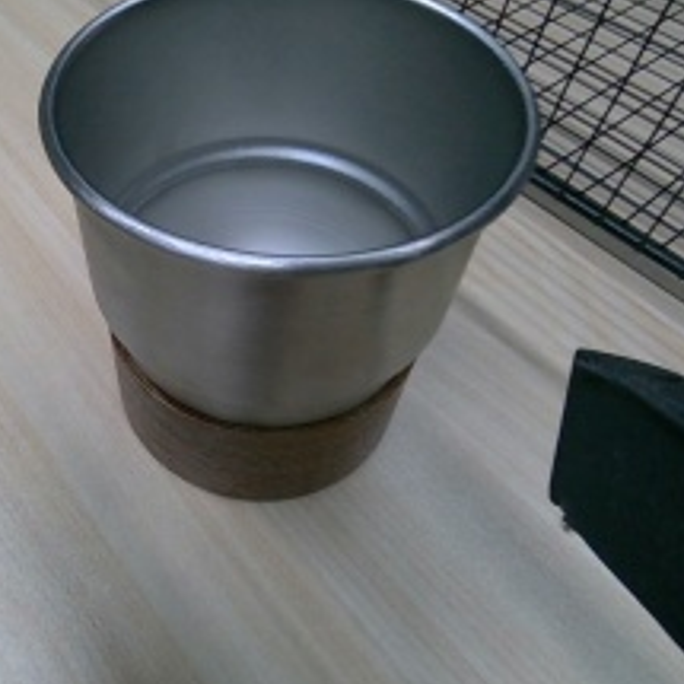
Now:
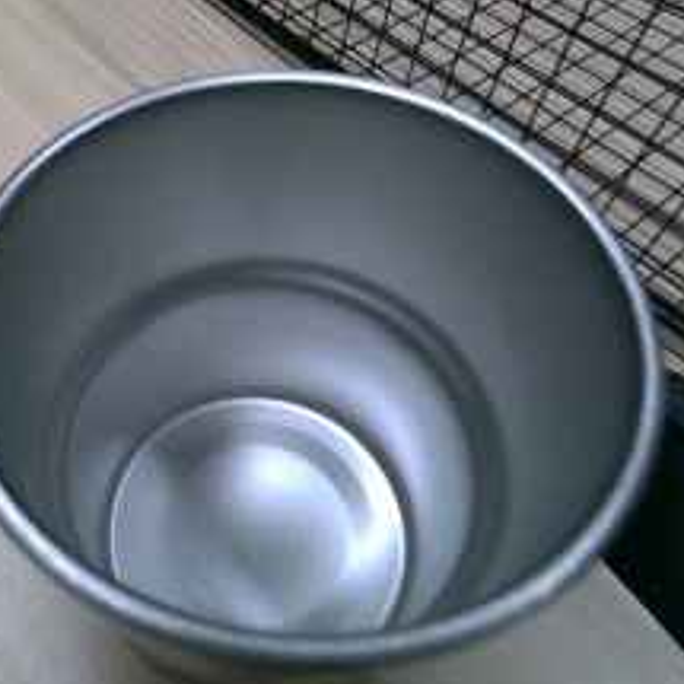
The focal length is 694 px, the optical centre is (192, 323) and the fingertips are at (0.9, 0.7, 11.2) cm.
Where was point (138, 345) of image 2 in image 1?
[165, 199]
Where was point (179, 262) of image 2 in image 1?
[200, 135]
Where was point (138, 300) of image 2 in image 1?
[165, 165]
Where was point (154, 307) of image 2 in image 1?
[179, 175]
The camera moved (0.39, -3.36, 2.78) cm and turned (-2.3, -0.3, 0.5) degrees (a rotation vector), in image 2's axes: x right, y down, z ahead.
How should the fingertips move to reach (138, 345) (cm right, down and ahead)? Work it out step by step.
In image 1: (165, 199)
Lens distortion: small
Corrected for the turn = (165, 199) rotated by (2.3, 0.3, -0.5) degrees = (167, 170)
Shift in y = 170 - 345 = -175 px
Pixels from centre = 170 - 323 = -153 px
Depth = (focal length * move down - pixels from centre * move ahead) / shift = (694 * (-3.36) - (-153) * 2.78) / (-175) = (-2331.84 - (-425.34)) / (-175) = -1906.5 / (-175) = 10.9 cm
Right of the camera = (x - centre x) * depth / focal length = (138 - 192) * 10.9 / 694 = -0.8 cm
Down from the camera = (y - centre y) * depth / focal length = (345 - 323) * 10.9 / 694 = 0.3 cm
From the fingertips = (right, down, depth) - fingertips = (-0.8, 0.3, 10.9) - (0.9, 0.7, 11.2) = (-1.7, -0.4, -0.3) cm
Between the fingers? yes
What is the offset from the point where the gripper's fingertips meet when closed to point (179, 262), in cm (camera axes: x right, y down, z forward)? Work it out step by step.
In image 1: (200, 135)
Lens distortion: small
Corrected for the turn = (200, 135) rotated by (2.3, 0.3, -0.5) degrees = (202, 105)
Shift in y = 105 - 262 = -157 px
Pixels from centre = 105 - 323 = -218 px
Depth = (focal length * move down - pixels from centre * move ahead) / shift = (694 * (-3.36) - (-218) * 2.78) / (-157) = (-2331.84 - (-606.04)) / (-157) = -1725.8 / (-157) = 11.0 cm
Right of the camera = (x - centre x) * depth / focal length = (179 - 192) * 11.0 / 694 = -0.2 cm
Down from the camera = (y - centre y) * depth / focal length = (262 - 323) * 11.0 / 694 = -1.0 cm
From the fingertips = (right, down, depth) - fingertips = (-0.2, -1.0, 11.0) - (0.9, 0.7, 11.2) = (-1.1, -1.7, -0.2) cm
Between the fingers? maybe
